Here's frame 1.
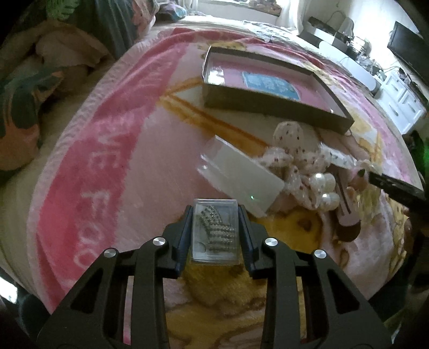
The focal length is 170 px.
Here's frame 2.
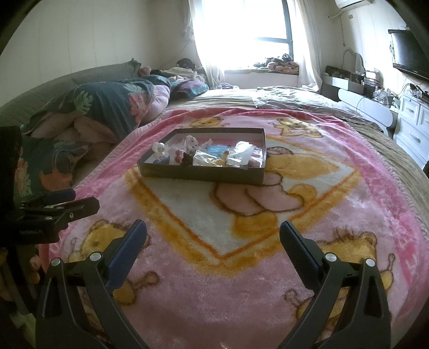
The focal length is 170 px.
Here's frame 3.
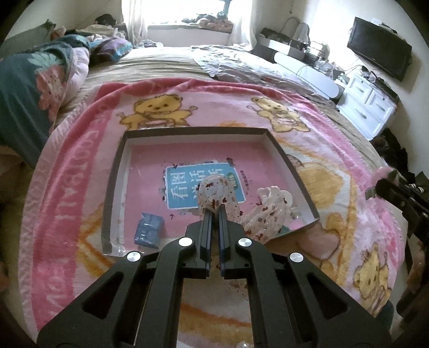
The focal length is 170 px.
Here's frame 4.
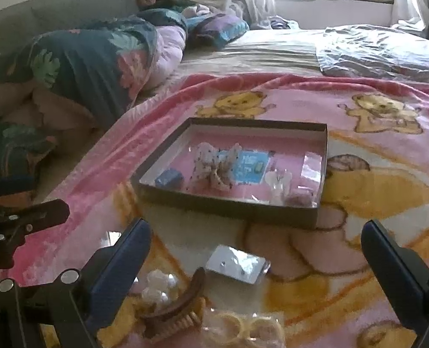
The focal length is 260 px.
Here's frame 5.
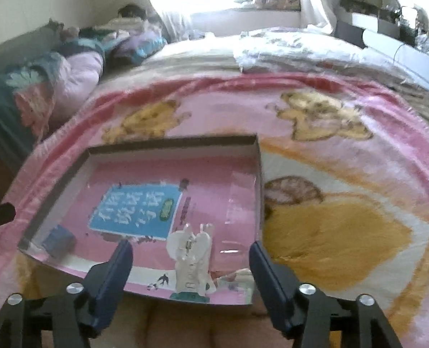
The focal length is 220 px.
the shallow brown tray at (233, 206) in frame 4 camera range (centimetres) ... 36
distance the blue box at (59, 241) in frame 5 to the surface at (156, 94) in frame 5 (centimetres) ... 45
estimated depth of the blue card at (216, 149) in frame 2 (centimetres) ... 45
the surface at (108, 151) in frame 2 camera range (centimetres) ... 63
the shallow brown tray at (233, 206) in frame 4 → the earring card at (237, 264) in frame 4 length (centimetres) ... 9
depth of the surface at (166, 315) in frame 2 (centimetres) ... 14
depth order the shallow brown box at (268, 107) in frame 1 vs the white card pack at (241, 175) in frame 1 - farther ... shallow brown box
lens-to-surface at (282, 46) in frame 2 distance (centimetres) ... 223
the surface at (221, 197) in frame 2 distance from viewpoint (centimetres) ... 30
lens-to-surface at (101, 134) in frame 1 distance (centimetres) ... 19
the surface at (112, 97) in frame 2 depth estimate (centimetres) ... 50
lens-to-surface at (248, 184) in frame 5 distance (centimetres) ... 28
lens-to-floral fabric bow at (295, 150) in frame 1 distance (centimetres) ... 18
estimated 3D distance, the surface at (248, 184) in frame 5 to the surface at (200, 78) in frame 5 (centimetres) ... 40
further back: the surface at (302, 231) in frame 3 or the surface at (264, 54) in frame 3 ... surface at (264, 54) in frame 3
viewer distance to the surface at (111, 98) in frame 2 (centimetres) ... 50
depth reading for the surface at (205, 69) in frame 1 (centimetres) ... 26
